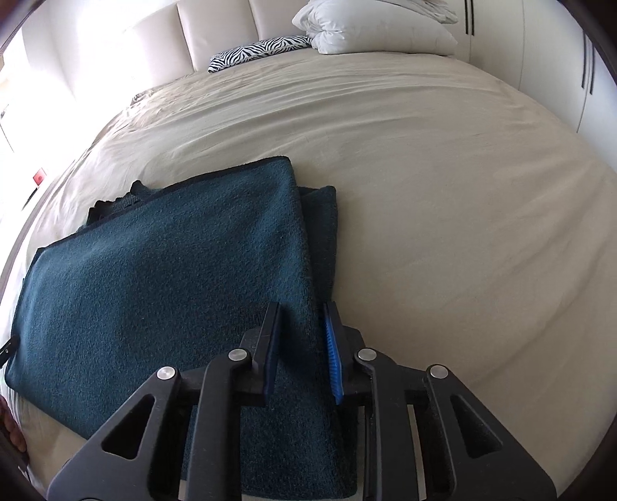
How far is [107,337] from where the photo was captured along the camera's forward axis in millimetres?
117

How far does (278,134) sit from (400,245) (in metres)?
0.20

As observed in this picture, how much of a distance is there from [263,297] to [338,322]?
0.05m

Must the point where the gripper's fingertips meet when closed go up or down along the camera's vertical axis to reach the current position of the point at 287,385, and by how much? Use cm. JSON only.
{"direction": "down", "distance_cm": 2.7}

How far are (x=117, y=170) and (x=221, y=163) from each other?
27.8 cm

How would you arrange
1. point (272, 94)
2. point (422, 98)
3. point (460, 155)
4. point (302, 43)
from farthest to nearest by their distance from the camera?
point (302, 43), point (272, 94), point (422, 98), point (460, 155)

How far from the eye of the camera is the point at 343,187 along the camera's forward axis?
0.602 ft

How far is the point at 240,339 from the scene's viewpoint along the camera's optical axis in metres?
0.11

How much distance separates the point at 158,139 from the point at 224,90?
287 mm

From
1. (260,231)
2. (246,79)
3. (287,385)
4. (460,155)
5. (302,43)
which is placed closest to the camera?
(287,385)

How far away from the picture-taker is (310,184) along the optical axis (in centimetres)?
19.2

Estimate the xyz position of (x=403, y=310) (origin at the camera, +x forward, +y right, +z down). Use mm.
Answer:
(117, 56, 34)

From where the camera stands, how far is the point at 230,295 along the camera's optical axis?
0.13 metres

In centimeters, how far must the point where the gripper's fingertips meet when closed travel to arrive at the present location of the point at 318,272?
2.5

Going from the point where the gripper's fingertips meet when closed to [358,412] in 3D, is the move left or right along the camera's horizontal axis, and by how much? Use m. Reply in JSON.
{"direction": "right", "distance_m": 0.025}

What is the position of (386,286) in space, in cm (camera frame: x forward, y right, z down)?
(12.8, 4.8, 2.2)

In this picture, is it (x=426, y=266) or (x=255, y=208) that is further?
(x=255, y=208)

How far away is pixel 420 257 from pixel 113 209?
343mm

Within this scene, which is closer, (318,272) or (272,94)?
(318,272)

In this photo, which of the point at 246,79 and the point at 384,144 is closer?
the point at 384,144

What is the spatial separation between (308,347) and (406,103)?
34.6 cm

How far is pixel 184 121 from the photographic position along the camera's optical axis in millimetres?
402

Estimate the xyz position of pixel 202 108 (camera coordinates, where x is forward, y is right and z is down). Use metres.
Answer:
(0.445, -0.227, -0.321)

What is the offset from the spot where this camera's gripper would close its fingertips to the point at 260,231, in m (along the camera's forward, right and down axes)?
(0.029, -0.028, -0.047)

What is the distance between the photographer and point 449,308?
11.2 cm

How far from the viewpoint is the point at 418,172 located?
7.19 inches

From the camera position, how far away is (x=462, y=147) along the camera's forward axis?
7.81 inches
